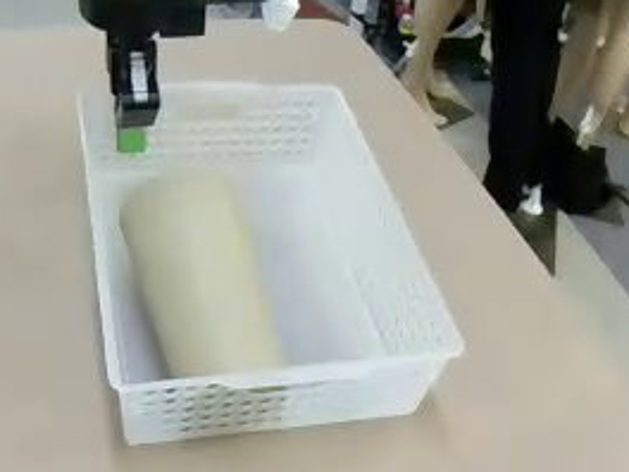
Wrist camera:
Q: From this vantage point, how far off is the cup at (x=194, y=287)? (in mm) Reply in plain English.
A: In camera coordinates, the cup at (x=194, y=287) has a depth of 514 mm.
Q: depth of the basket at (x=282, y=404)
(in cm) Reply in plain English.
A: Relative to the camera, the basket at (x=282, y=404) sits at a depth of 51.1 cm.
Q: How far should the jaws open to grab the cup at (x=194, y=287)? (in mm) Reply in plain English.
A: The breadth of the cup at (x=194, y=287) is about 73 mm.
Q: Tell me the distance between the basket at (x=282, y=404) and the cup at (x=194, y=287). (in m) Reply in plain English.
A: The straight-line distance between the basket at (x=282, y=404) and the cup at (x=194, y=287) is 0.087 m.
